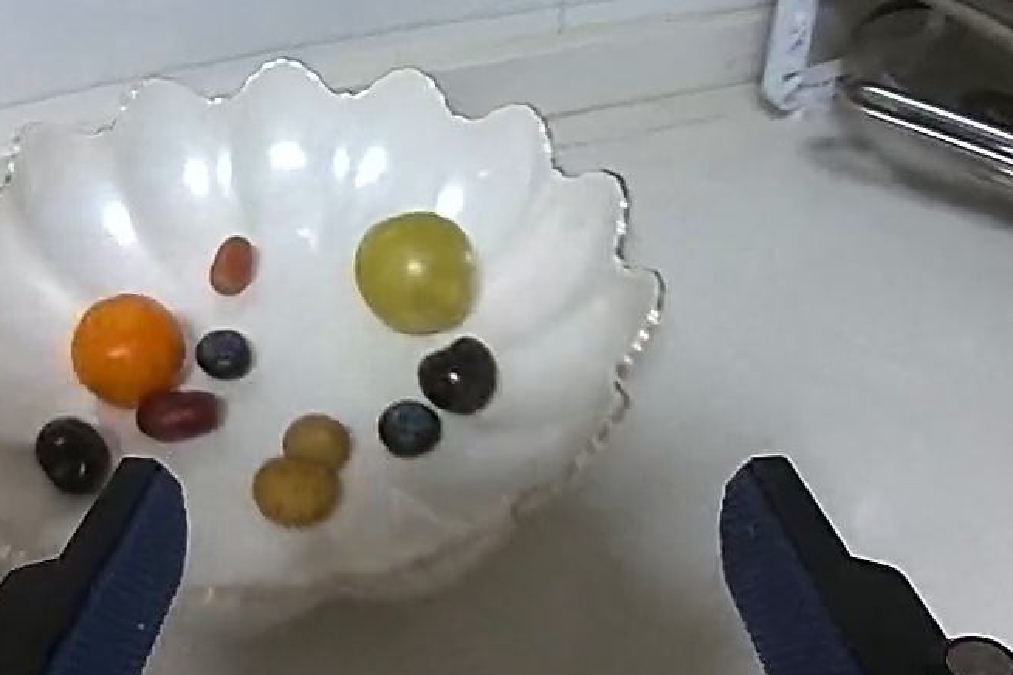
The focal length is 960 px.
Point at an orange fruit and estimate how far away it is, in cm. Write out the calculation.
Location: (124, 350)
Opposite edges: (98, 300), (153, 394)
Span in the image = √((153 − 98)² + (394 − 300)²) = 109 px
Actual span ≈ 4.1 cm
Depth = focal length × actual span / span in the image = 960 × 4.1 / 109 = 36.1 cm
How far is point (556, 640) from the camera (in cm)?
28.4
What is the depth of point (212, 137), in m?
0.436
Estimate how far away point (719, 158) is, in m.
0.515
